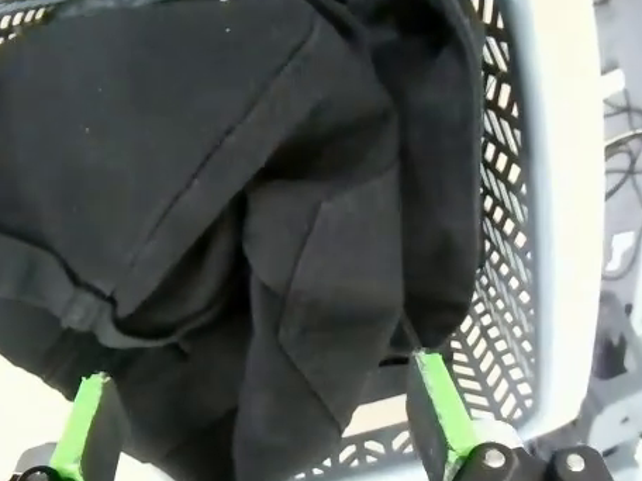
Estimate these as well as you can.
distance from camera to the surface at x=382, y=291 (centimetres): 16.5
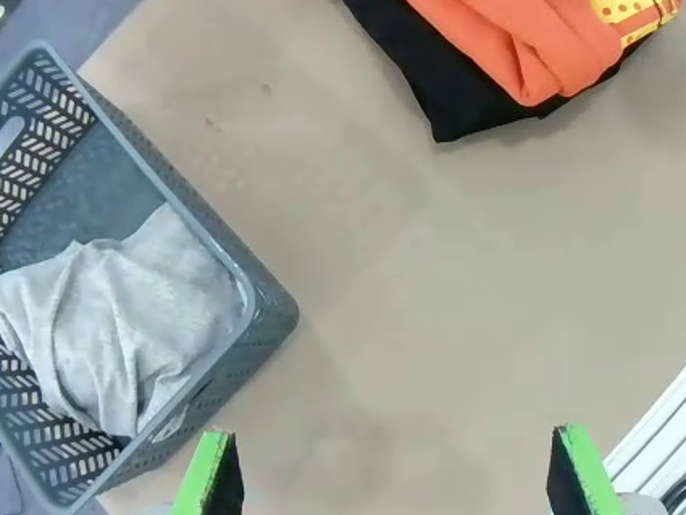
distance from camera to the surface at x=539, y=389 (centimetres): 41.0
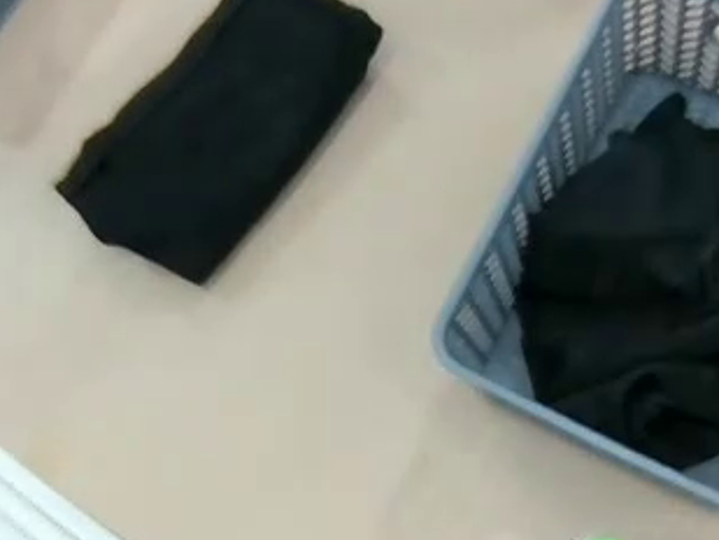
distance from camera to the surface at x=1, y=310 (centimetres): 70.8
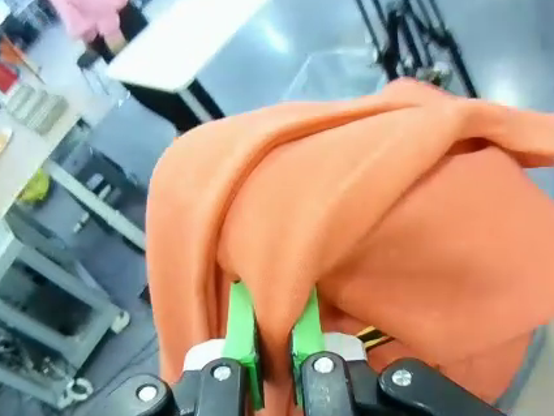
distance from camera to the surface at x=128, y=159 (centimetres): 308.7
